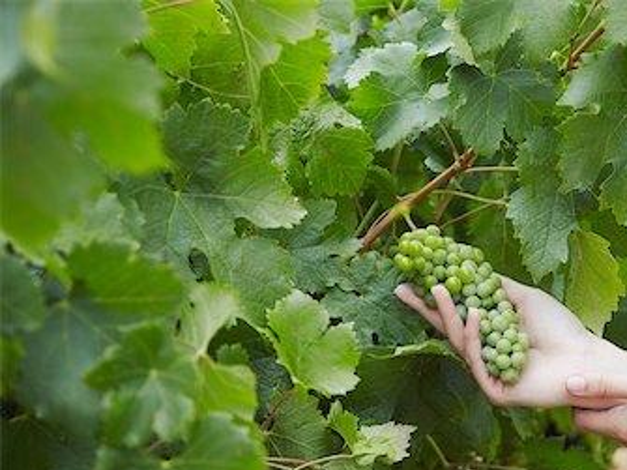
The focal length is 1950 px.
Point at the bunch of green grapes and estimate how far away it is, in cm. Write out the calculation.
Position in the image: (466, 294)
Opposite edges: (414, 231), (524, 364)
Size in pixels = sqrt((524 - 414)^2 + (364 - 231)^2) = 173 px
True size ≈ 12.5 cm
Depth = focal length * true size / size in pixels = 1950 * 12.5 / 173 = 140.9 cm
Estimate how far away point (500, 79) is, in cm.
142.8
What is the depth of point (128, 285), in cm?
110.3
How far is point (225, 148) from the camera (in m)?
1.304
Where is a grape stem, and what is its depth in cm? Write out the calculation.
Position in the image: (416, 199)
Opposite edges: (360, 248), (474, 152)
Size in pixels = sqrt((474 - 360)^2 + (248 - 152)^2) = 149 px
True size ≈ 11.3 cm
Depth = focal length * true size / size in pixels = 1950 * 11.3 / 149 = 147.9 cm
